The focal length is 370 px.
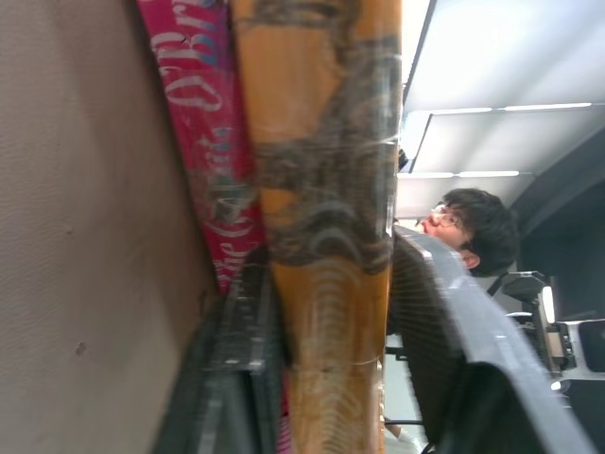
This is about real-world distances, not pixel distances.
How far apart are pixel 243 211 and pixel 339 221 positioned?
1.52 inches

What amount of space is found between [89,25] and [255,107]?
0.143 ft

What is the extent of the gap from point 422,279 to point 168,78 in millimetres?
70

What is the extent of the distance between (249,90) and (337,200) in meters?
0.023

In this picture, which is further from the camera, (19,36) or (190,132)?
(190,132)

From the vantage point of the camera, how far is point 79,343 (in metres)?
0.076

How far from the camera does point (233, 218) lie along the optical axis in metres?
0.098

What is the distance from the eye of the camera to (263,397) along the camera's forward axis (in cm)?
6.1

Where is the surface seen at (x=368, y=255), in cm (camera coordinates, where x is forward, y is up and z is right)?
(6.7, -0.5, 1.2)

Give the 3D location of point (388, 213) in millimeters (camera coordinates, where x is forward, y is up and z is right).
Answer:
(66, 3, 15)

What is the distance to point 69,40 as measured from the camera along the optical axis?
0.234 feet

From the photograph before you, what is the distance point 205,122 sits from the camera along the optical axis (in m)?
0.086

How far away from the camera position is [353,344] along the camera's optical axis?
0.255 ft

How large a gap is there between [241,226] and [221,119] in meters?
0.028

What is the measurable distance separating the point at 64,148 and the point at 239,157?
0.117ft

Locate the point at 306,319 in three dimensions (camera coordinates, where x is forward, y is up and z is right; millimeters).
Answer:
(75, -18, 1)

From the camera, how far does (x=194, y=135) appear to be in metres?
0.089

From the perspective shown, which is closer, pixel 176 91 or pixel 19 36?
pixel 19 36

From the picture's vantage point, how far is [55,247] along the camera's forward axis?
70mm

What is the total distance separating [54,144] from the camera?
0.227ft

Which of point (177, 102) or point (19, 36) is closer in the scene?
point (19, 36)
